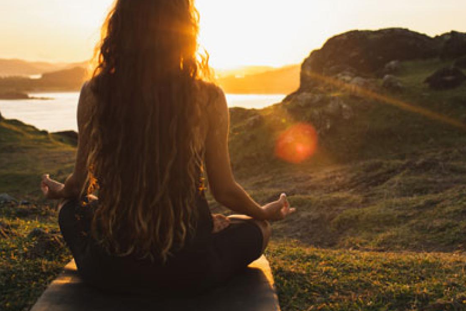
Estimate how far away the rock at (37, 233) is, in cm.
591.0
